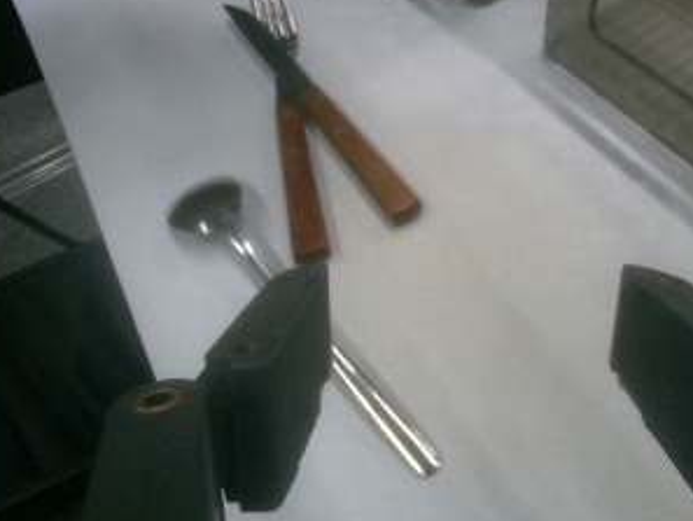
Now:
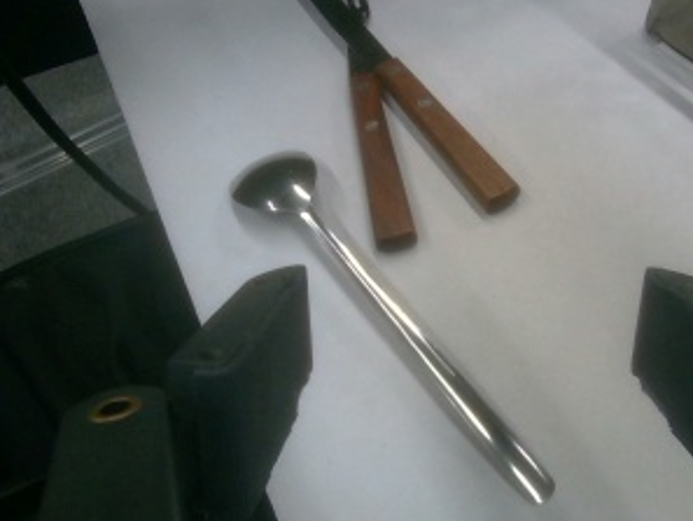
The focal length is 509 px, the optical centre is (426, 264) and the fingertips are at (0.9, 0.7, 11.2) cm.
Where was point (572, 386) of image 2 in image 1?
[461, 376]
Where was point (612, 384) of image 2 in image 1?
[497, 373]
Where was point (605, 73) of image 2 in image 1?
[506, 93]
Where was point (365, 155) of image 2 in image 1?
[287, 177]
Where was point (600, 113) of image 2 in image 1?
[499, 130]
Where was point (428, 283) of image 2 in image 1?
[339, 292]
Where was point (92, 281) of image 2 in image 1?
[50, 300]
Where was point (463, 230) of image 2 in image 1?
[372, 242]
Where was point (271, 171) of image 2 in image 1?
[204, 196]
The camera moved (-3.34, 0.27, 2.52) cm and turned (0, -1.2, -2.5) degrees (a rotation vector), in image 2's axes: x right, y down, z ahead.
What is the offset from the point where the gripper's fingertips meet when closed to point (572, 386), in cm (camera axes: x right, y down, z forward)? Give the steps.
In image 1: (461, 376)
Lens distortion: small
With the camera's turn undone = (461, 376) rotated by (0, 1.2, 2.5) degrees = (467, 378)
Parallax in x = 467 − 572 = -105 px
Pixels from centre = 467 − 426 = 41 px
Depth = (focal length × move right − pixels from centre × move ahead) / parallax = (509 × (-3.34) − 41 × 2.52) / (-105) = (-1700.06 − 103.32) / (-105) = -1803.38 / (-105) = 17.2 cm
Right of the camera = (x − centre x) × depth / focal length = (572 − 426) × 17.2 / 509 = 4.9 cm
Down from the camera = (y − centre y) × depth / focal length = (386 − 264) × 17.2 / 509 = 4.1 cm
Offset = (right, down, depth) − fingertips = (4.9, 4.1, 17.2) − (0.9, 0.7, 11.2) = (4.0, 3.4, 6.0) cm
Between the fingers? no
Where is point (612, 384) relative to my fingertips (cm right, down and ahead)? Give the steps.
In image 1: (497, 373)
Lens distortion: small
With the camera's turn undone = (497, 373) rotated by (0, 1.2, 2.5) degrees = (503, 377)
Parallax in x = 503 − 612 = -109 px
Pixels from centre = 503 − 426 = 77 px
Depth = (focal length × move right − pixels from centre × move ahead) / parallax = (509 × (-3.34) − 77 × 2.52) / (-109) = (-1700.06 − 194.04) / (-109) = -1894.1 / (-109) = 17.4 cm
Right of the camera = (x − centre x) × depth / focal length = (612 − 426) × 17.4 / 509 = 6.4 cm
Down from the camera = (y − centre y) × depth / focal length = (384 − 264) × 17.4 / 509 = 4.1 cm
Offset = (right, down, depth) − fingertips = (6.4, 4.1, 17.4) − (0.9, 0.7, 11.2) = (5.5, 3.4, 6.2) cm
Between the fingers? no
